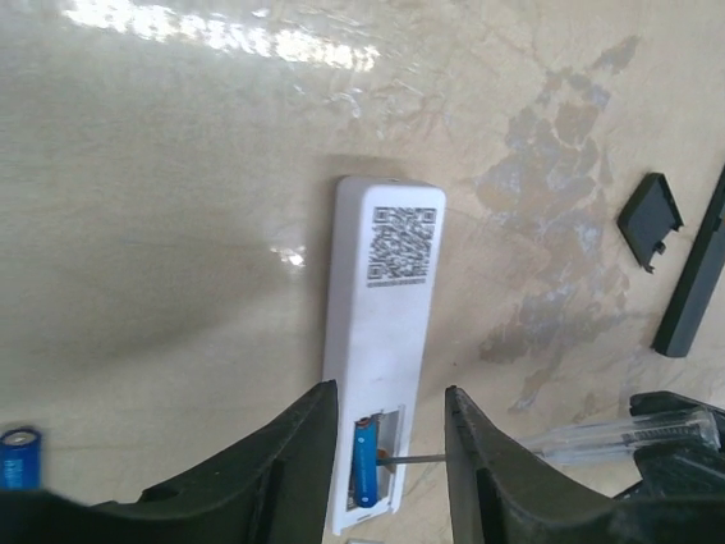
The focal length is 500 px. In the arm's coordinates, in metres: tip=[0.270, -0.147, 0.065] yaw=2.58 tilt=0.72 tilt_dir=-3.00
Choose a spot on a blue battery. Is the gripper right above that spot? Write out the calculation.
Blue battery: at (21, 444)
Where the gripper would land: (327, 340)
Gap right in the image ≈ -0.092 m
Gap up in the image ≈ -0.011 m
Image right, in the arm's axes = (cos(yaw), sin(yaw)) = (cos(2.58), sin(2.58)) = (-0.846, 0.533)
Image up, in the arm's axes = (-sin(yaw), cos(yaw)) = (-0.533, -0.846)
Move = gap right · image right + gap up · image up = -0.092 · (-0.846, 0.533) + (-0.011) · (-0.533, -0.846) = (0.084, -0.040) m
Goal = tip + move = (0.270, -0.147) + (0.084, -0.040) = (0.354, -0.187) m
Length of the move = √(0.084² + (-0.040)²) = 0.093 m
Lined up (within 0.02 m)? 0.093 ≥ 0.02, so no
